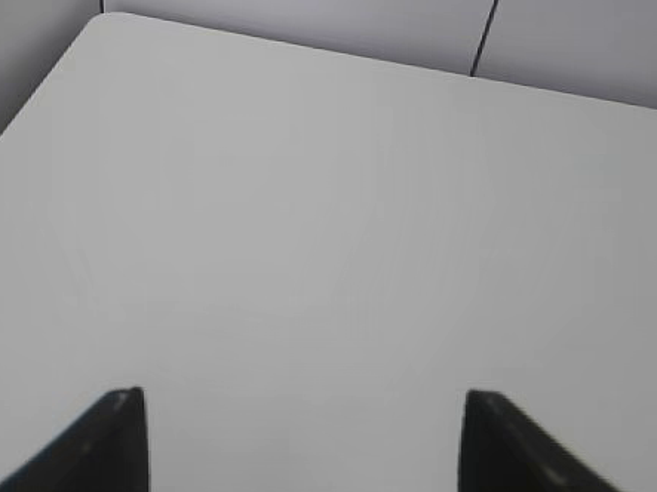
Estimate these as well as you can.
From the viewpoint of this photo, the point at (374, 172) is 58.3 centimetres away.
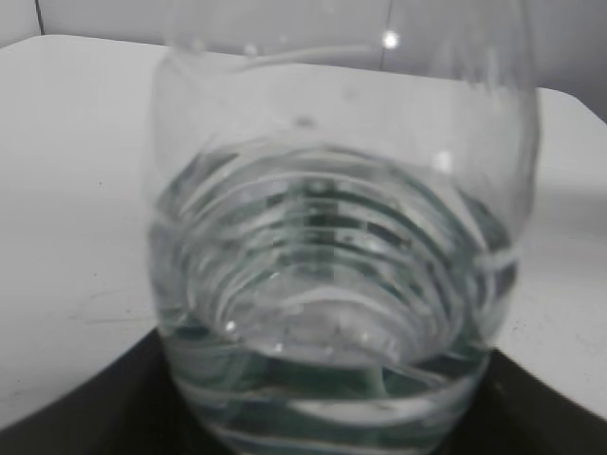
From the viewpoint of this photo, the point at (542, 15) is 42.8 centimetres away.
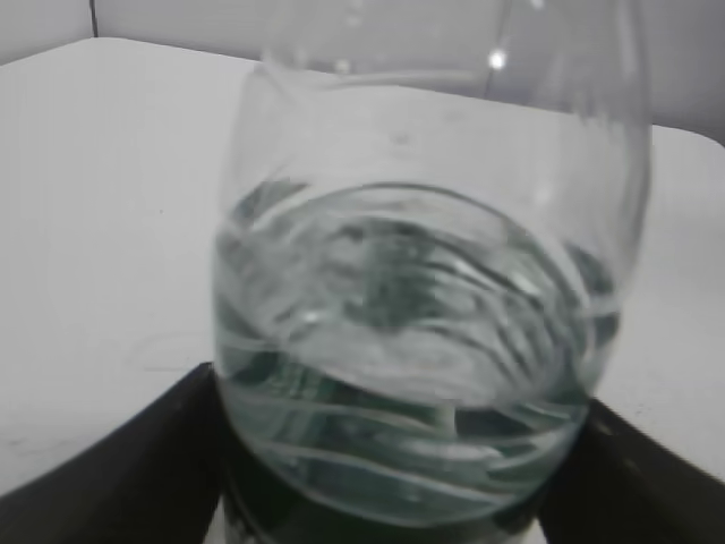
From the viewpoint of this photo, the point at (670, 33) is 42.8 centimetres away.
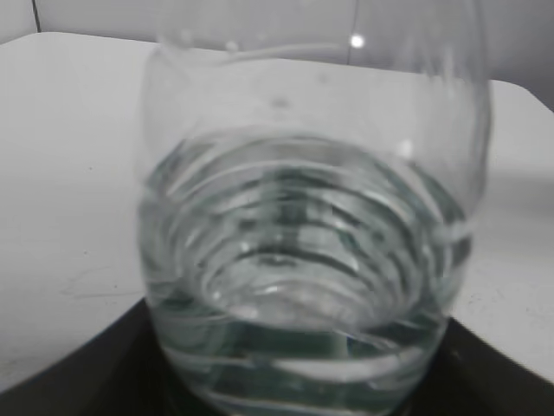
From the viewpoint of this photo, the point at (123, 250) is 19.6 centimetres away.
